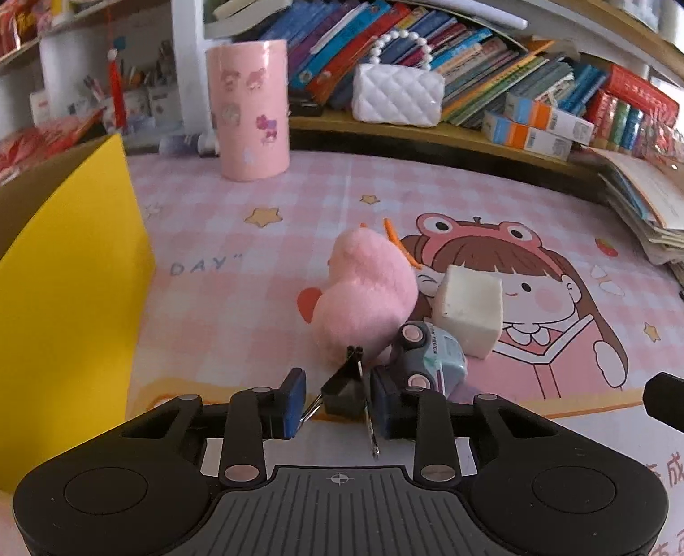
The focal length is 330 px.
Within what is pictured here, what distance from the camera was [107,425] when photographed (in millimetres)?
129

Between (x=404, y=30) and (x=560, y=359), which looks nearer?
(x=560, y=359)

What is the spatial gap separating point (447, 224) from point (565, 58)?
0.436m

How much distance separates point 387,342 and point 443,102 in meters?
0.437

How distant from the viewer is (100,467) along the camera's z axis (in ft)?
0.162

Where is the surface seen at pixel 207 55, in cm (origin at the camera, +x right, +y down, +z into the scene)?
(-14.3, -24.1, 27.9)

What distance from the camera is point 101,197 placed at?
15.6cm

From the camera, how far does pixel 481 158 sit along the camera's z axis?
0.454 m

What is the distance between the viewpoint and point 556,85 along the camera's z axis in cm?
39.4

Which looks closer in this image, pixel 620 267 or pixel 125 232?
pixel 125 232

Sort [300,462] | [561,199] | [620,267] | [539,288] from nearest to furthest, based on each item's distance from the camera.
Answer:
[300,462] < [539,288] < [620,267] < [561,199]

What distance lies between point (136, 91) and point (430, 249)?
0.684 meters

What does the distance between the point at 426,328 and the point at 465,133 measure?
39.8 cm

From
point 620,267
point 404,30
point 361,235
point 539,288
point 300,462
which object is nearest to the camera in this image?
point 300,462

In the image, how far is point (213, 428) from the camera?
8.4 cm

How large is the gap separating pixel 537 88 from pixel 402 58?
22.5 cm

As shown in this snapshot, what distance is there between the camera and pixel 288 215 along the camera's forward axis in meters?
0.312

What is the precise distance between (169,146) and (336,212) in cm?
29.7

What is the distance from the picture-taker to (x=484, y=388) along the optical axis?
182mm

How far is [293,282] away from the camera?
0.802 ft

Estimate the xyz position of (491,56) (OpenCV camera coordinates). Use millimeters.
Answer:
(228, -343, 393)

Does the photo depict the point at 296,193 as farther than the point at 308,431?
Yes

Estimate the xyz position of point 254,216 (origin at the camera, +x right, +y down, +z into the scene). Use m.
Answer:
(-0.083, -0.059, 0.309)
